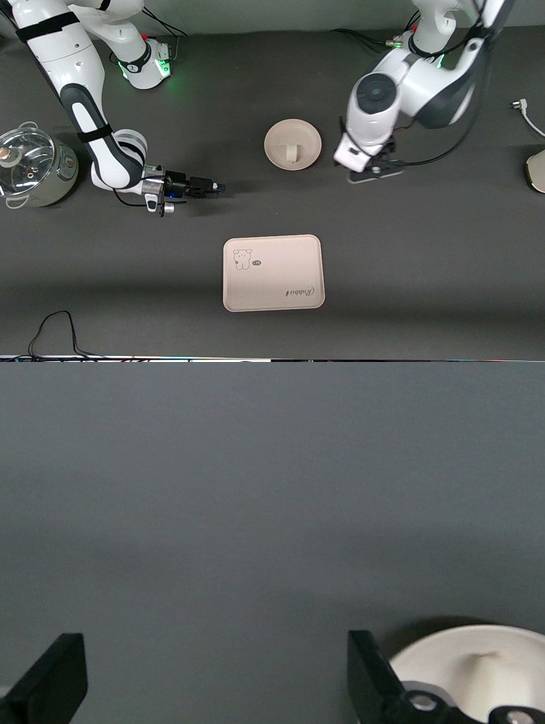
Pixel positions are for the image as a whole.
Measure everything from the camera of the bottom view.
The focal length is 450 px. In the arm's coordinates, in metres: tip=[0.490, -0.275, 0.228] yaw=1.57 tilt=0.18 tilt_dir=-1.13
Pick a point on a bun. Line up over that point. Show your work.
Bun: at (486, 670)
Going straight down, the gripper lands at: (279, 516)
Gap right in the image ~ 0.177 m
Gap up in the image ~ -0.132 m
Image right, in the arm's axes = (cos(yaw), sin(yaw)) = (cos(1.57), sin(1.57)) = (0.001, 1.000)
Image up, in the arm's axes = (-sin(yaw), cos(yaw)) = (-1.000, 0.001)
Move = gap right * image right + gap up * image up = 0.177 * (0.001, 1.000) + (-0.132) * (-1.000, 0.001) = (0.132, 0.177) m
Goal = tip + move = (0.490, -0.275) + (0.132, 0.177) = (0.622, -0.098) m
Length of the move = sqrt(0.132**2 + 0.177**2) = 0.221 m
Lined up before the move (within 0.02 m)? 0.221 >= 0.02, so no
